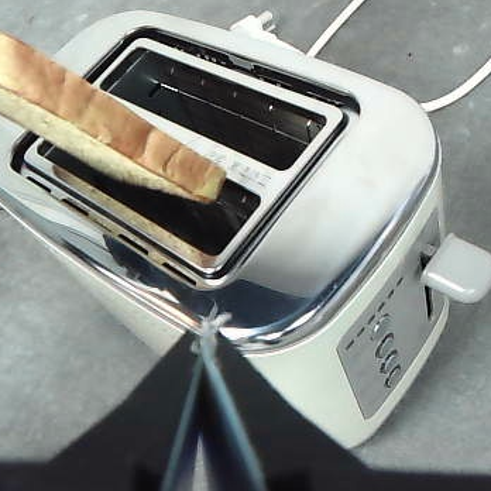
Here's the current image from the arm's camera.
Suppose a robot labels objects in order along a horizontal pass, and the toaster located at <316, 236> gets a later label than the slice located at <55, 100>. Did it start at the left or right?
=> Left
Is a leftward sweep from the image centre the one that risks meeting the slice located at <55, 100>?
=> Yes
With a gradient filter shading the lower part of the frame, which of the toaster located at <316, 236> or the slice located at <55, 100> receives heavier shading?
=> The toaster
